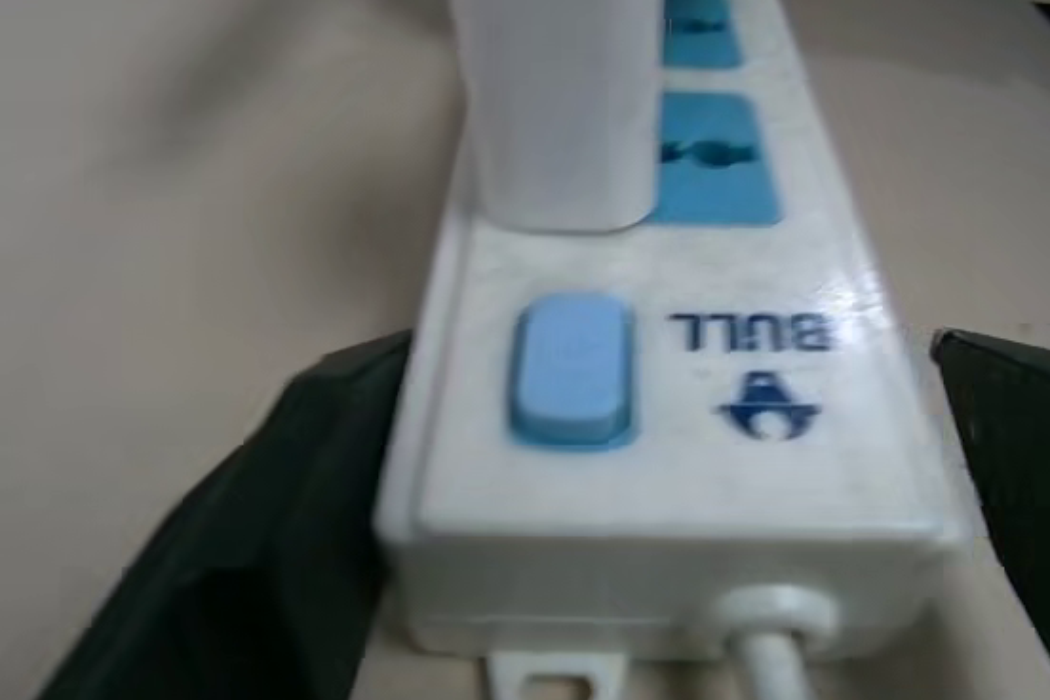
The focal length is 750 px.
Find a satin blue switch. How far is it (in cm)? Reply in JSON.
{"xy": [571, 371], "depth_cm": 8.0}
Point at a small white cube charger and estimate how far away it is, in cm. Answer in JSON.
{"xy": [550, 25], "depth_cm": 8.2}
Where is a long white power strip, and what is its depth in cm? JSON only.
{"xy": [763, 463], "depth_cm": 7.8}
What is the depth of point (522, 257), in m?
0.097
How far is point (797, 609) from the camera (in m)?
0.078
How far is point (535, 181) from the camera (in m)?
0.095
